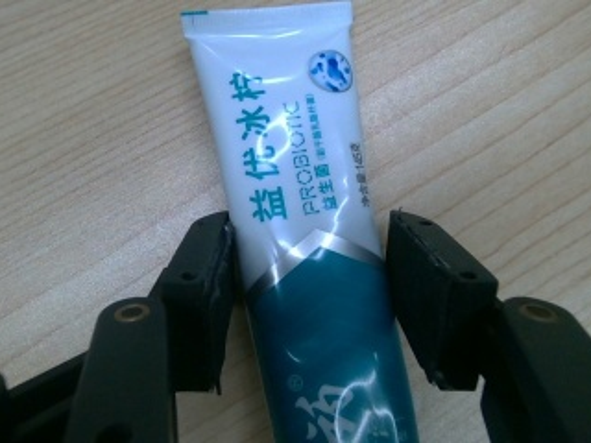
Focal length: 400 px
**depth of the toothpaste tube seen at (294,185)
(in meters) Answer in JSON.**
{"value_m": 0.095}

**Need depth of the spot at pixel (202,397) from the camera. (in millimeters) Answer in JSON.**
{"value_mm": 106}

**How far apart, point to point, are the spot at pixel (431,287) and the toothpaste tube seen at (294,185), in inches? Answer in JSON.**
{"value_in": 1.5}

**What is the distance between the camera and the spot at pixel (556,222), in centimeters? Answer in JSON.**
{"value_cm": 11.7}

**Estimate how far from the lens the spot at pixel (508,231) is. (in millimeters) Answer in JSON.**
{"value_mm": 116}

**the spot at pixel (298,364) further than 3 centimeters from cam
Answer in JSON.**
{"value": true}

